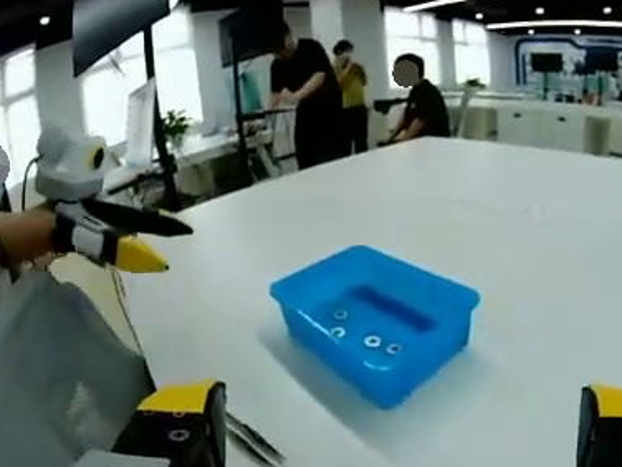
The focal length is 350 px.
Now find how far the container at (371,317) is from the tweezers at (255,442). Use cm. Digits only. 17.6
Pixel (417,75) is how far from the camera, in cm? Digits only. 216.8
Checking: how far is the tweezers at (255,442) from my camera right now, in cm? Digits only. 23.4
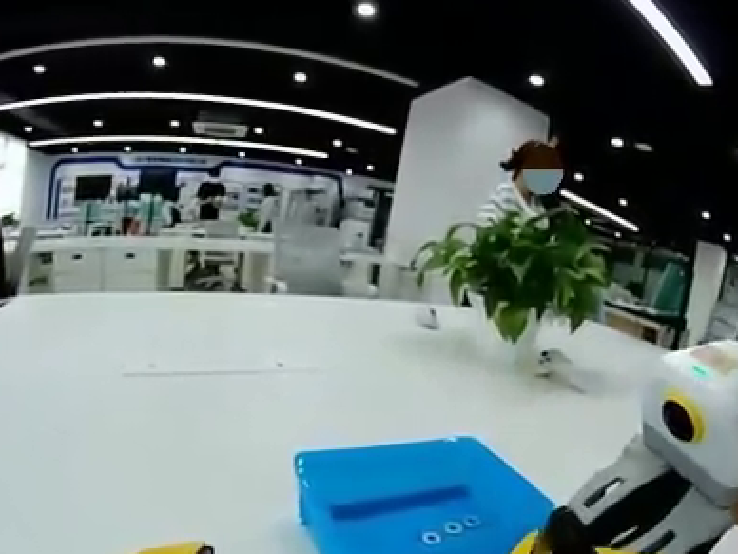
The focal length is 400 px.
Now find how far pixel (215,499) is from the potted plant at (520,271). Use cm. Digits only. 58.3
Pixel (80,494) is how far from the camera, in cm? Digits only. 23.1
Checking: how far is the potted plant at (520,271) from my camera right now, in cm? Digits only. 66.3
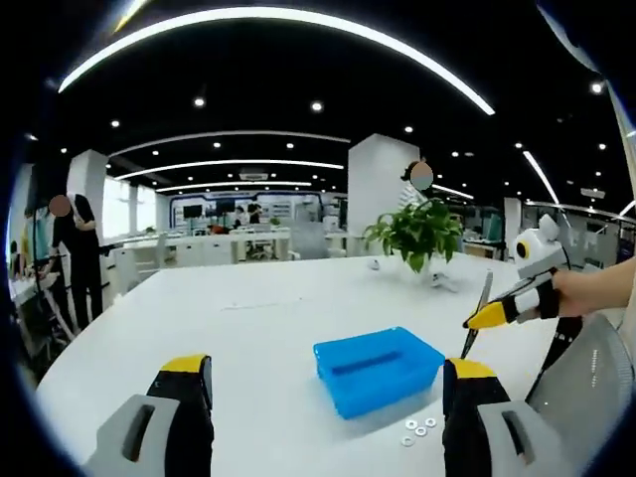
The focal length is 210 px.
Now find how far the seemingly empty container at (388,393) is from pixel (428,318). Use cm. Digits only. 32.8
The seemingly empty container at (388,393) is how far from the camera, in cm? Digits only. 21.6
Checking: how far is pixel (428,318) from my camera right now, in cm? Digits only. 48.7
